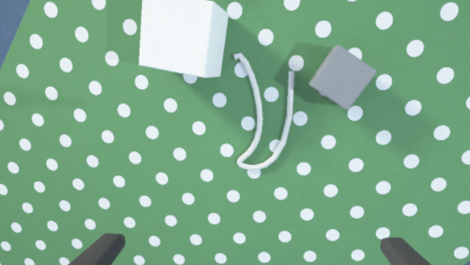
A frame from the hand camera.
Which way must you shift to be aligned with the spot at (406, 52): left or right?
Relative to my fingers, the spot at (406, 52) is on my right.
Based on this wrist cam shot, is the cube at pixel (182, 34) left of where the TCP is now? Reply YES or NO.
YES
lateral/vertical alignment correction for the block at pixel (342, 77)
I need it in cm. Round it.
To face the block at pixel (342, 77) head-on, the hand should translate 7 centimetres right and 4 centimetres up.
The block at pixel (342, 77): still ahead of the fingertips after they advance 40 centimetres in the direction they face? Reply YES or NO.
NO
Per the end effector's camera, does it need to go up or down to point at the cube at pixel (182, 34)?
To aim directly at the cube at pixel (182, 34), the end effector must shift, in its own camera frame, up.
The spot at (406, 52) - up or down from the gripper axis in the wrist image?
In the gripper's camera frame, the direction toward the spot at (406, 52) is up.
